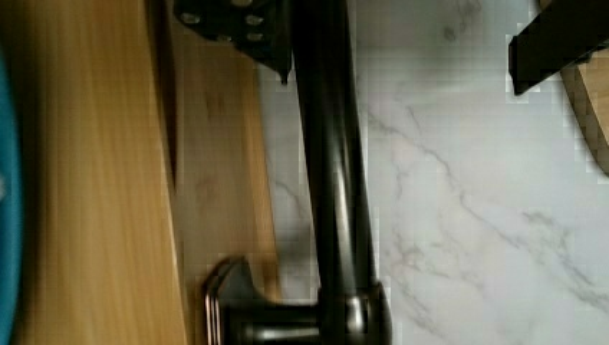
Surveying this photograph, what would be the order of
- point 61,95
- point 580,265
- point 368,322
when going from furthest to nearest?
1. point 580,265
2. point 368,322
3. point 61,95

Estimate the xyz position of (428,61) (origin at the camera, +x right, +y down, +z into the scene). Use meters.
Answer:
(0.064, -0.058, 0.241)

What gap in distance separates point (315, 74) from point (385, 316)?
0.306ft

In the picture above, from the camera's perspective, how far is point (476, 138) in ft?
0.787

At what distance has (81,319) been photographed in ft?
0.418

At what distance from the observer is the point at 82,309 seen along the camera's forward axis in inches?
5.01

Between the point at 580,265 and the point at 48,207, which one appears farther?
the point at 580,265

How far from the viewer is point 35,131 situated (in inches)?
4.91

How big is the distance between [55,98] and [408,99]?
17.4 centimetres

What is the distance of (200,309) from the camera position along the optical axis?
0.144 metres

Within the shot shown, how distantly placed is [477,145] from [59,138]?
19.8 centimetres

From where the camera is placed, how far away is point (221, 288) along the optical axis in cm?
15.8

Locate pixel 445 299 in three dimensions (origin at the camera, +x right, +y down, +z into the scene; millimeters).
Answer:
(75, 73, 248)

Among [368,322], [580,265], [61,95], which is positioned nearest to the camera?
[61,95]

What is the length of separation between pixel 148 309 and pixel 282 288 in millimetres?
140

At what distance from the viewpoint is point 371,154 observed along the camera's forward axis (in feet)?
0.814

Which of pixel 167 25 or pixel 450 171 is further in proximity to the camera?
pixel 450 171

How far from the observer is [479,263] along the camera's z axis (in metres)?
0.244

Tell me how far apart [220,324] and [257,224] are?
7.8cm

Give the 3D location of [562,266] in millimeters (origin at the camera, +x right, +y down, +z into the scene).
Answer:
(135, 53, 238)

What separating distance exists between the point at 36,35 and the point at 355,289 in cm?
12.8

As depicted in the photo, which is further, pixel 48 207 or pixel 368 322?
pixel 368 322

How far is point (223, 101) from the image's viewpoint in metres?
0.196
